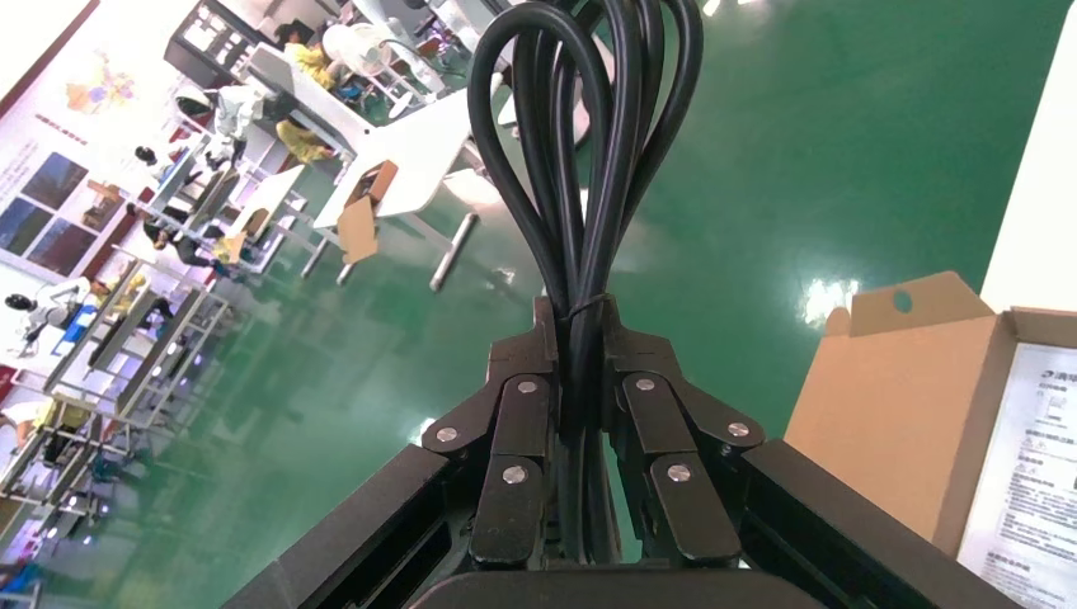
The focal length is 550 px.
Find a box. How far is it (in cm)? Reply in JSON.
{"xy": [892, 424], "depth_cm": 51.5}
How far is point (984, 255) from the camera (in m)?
0.550
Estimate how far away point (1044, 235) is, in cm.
51.7
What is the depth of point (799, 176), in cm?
73.2
